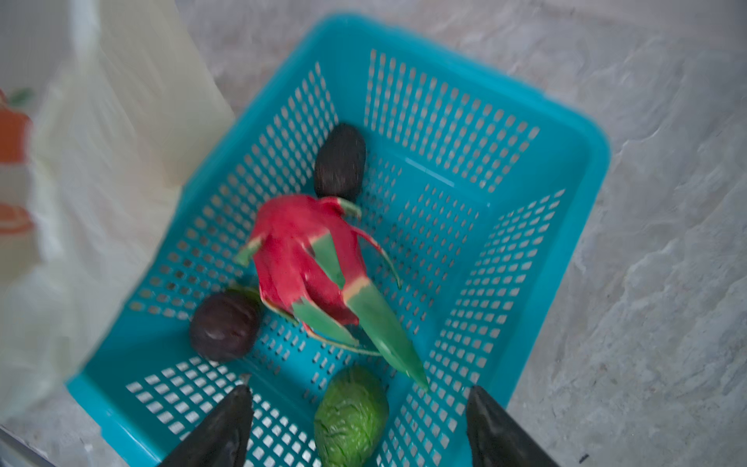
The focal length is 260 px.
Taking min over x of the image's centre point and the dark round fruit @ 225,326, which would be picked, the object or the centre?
the object
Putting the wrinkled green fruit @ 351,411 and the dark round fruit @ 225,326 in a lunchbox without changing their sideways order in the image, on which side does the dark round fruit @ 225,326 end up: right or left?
left
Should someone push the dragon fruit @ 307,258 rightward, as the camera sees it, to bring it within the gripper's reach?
yes
